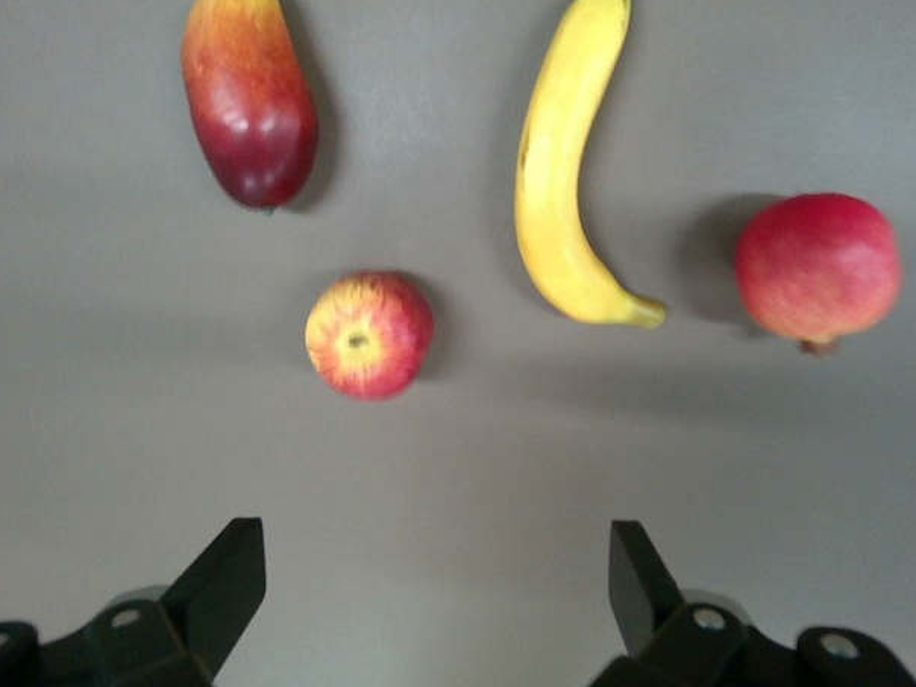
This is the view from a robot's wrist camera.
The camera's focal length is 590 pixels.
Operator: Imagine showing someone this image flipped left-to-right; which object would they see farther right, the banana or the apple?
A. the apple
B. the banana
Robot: A
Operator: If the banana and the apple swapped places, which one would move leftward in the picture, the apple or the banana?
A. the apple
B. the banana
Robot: B
